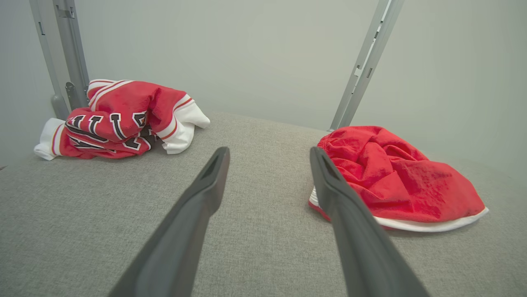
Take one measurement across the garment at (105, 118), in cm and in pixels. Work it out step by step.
Physical size ≈ 24.5 cm
Edges: (48, 120), (206, 116)
Size in pixels = sqrt((206 - 48)^2 + (120 - 116)^2) = 158 px
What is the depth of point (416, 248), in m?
0.239
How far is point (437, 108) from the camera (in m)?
0.778
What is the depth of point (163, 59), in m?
0.702
